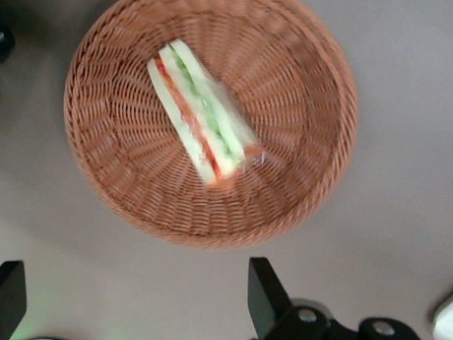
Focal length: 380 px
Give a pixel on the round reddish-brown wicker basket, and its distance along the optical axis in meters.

(304, 180), 0.414 m

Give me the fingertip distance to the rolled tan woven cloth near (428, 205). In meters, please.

I can't see the rolled tan woven cloth here.

